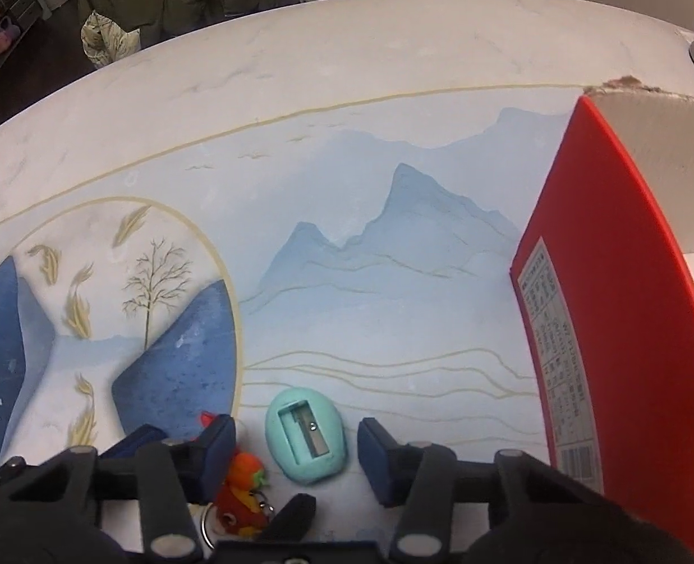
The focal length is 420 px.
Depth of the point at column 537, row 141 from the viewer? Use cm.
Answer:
Close to 24.1 centimeters.
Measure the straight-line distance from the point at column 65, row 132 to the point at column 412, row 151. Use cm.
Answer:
roughly 31.1 centimeters
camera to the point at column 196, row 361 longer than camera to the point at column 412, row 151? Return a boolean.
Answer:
False
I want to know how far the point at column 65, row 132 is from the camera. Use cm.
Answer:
Somewhere near 30.9 centimeters.
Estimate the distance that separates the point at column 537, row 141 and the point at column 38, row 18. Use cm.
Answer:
Best guess: 445.3 centimeters.
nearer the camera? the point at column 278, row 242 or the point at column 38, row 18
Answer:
Going with the point at column 278, row 242.
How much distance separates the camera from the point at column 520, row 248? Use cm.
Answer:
17.6 centimeters from the camera.
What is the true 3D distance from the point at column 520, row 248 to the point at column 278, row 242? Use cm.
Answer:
About 12.2 centimeters.
